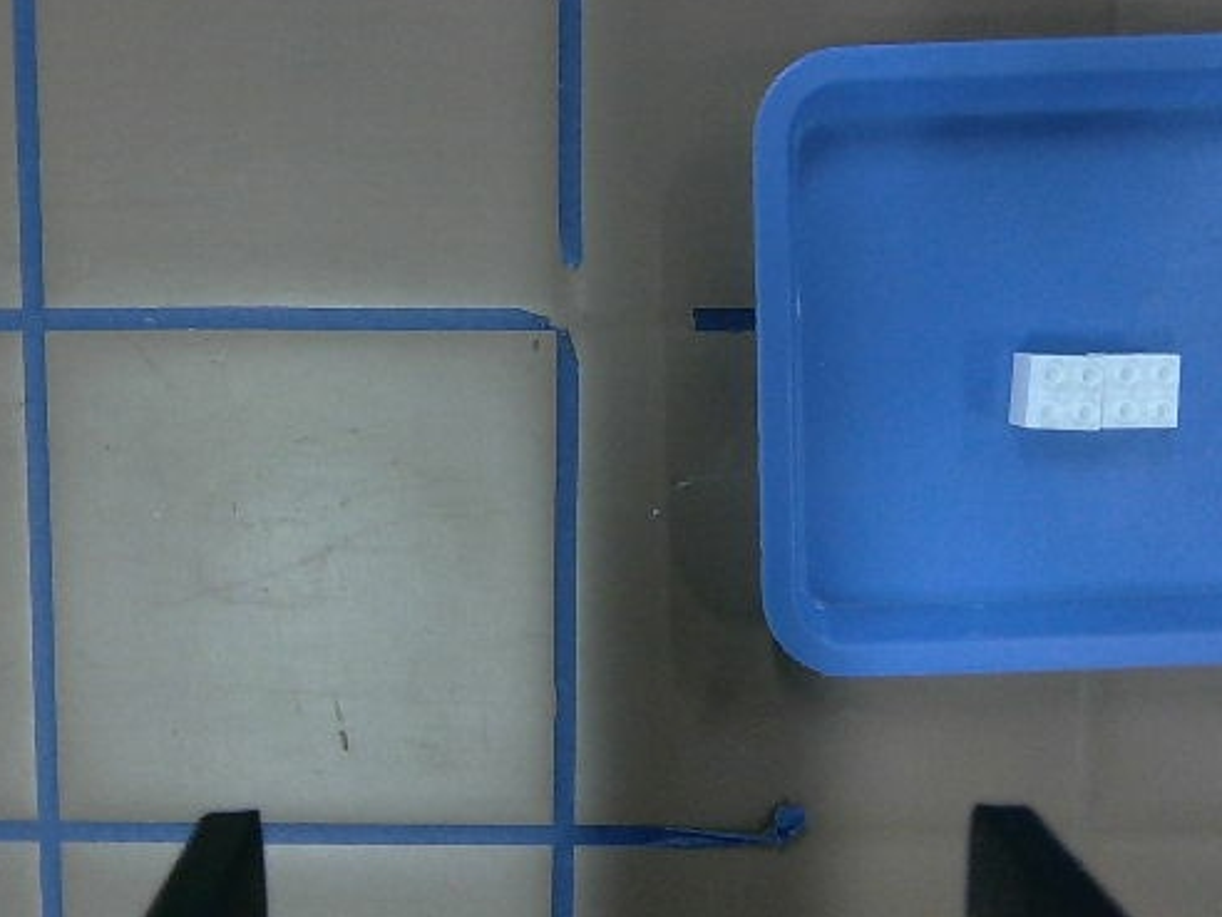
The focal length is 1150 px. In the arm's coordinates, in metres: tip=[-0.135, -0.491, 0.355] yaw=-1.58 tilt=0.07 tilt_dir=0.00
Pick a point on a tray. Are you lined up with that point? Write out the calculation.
Tray: at (969, 205)
Spot straight below the gripper: (568, 499)
Gap right in the image: about 0.181 m
Gap up in the image: about 0.128 m
Image right, in the arm's axes = (cos(yaw), sin(yaw)) = (cos(-1.58), sin(-1.58)) = (-0.009, -1.000)
Image up, in the arm's axes = (-sin(yaw), cos(yaw)) = (1.000, -0.009)
Move = gap right * image right + gap up * image up = 0.181 * (-0.009, -1.000) + 0.128 * (1.000, -0.009) = (0.126, -0.182) m
Goal = tip + move = (-0.135, -0.491) + (0.126, -0.182) = (-0.009, -0.673) m
Distance to move = sqrt(0.126^2 + (-0.182)^2) = 0.221 m
Lined up (within 0.02 m)? 0.221 >= 0.02, so no
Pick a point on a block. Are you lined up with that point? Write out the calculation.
Block: at (1059, 388)
Spot straight below the gripper: (568, 499)
Gap right in the image: about 0.213 m
Gap up in the image: about 0.046 m
Image right, in the arm's axes = (cos(yaw), sin(yaw)) = (cos(-1.58), sin(-1.58)) = (-0.009, -1.000)
Image up, in the arm's axes = (-sin(yaw), cos(yaw)) = (1.000, -0.009)
Move = gap right * image right + gap up * image up = 0.213 * (-0.009, -1.000) + 0.046 * (1.000, -0.009) = (0.044, -0.213) m
Goal = tip + move = (-0.135, -0.491) + (0.044, -0.213) = (-0.091, -0.704) m
Distance to move = sqrt(0.044^2 + (-0.213)^2) = 0.217 m
Lined up (within 0.02 m)? 0.217 >= 0.02, so no
